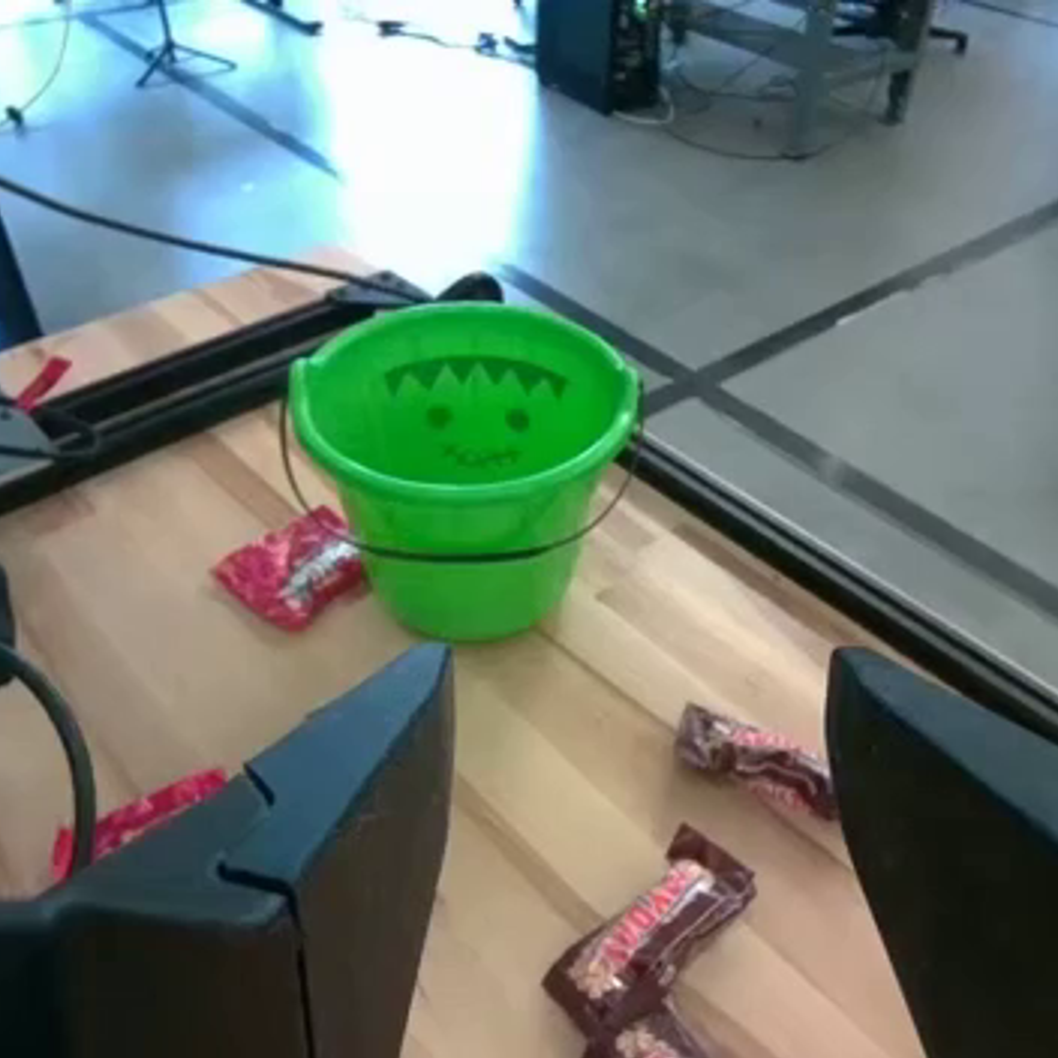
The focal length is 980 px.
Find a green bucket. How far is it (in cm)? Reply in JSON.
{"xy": [467, 401], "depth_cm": 56.2}
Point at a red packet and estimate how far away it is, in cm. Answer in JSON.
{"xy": [287, 572], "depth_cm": 55.6}
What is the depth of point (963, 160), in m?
3.37
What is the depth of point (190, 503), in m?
0.61
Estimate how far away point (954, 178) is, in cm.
325.5
